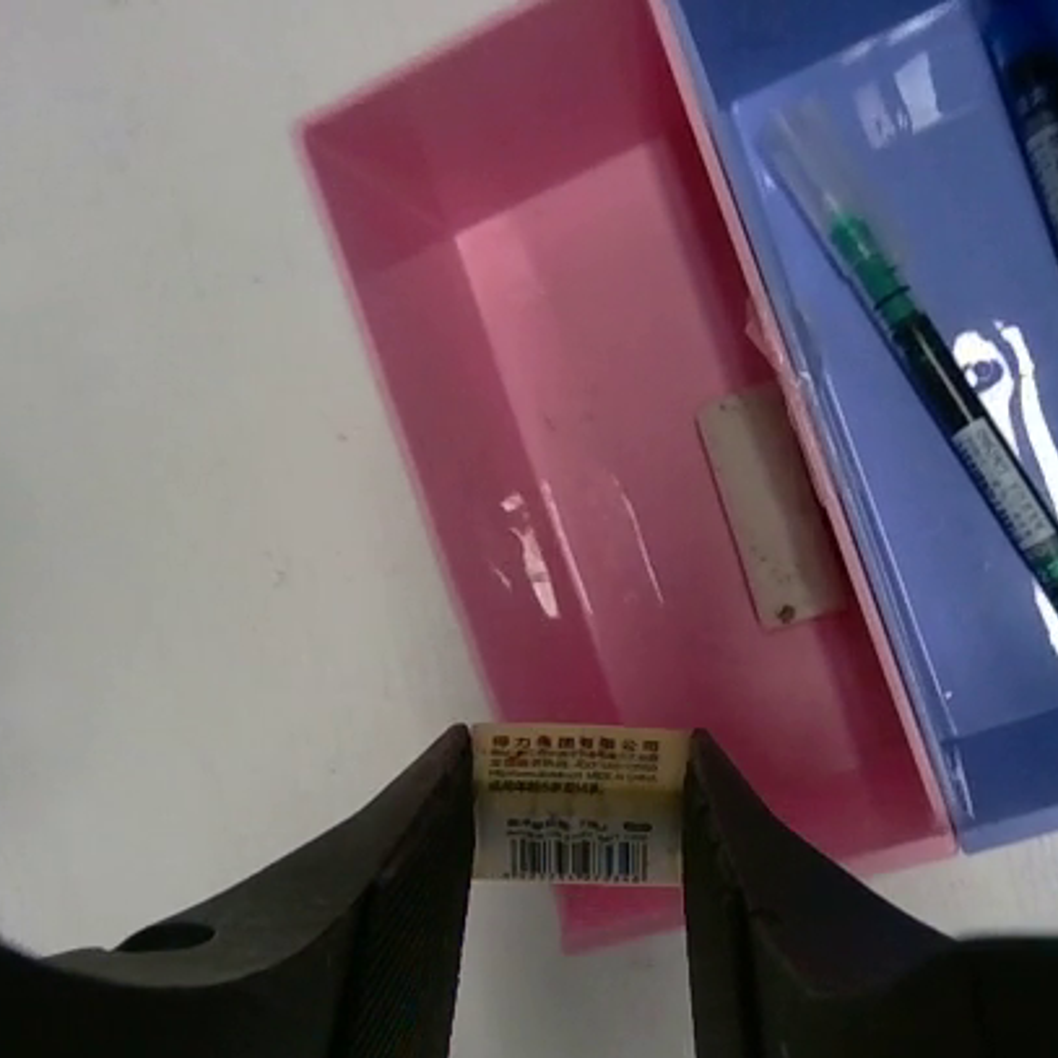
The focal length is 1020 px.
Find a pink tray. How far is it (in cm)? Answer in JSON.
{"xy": [547, 279], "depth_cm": 25.3}
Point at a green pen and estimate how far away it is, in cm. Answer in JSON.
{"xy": [807, 157], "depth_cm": 23.3}
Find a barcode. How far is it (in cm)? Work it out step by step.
Location: (557, 859)
Edges: (510, 857), (645, 862)
Span in the image = sqrt((645 - 510)**2 + (862 - 857)**2) = 135 px
Physical span ~ 1.8 cm
Distance from the camera = focal length * physical span / span in the image = 1020 * 1.8 / 135 = 13.6 cm
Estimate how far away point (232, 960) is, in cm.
6.8
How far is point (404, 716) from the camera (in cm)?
27.5
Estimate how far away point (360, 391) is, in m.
0.271
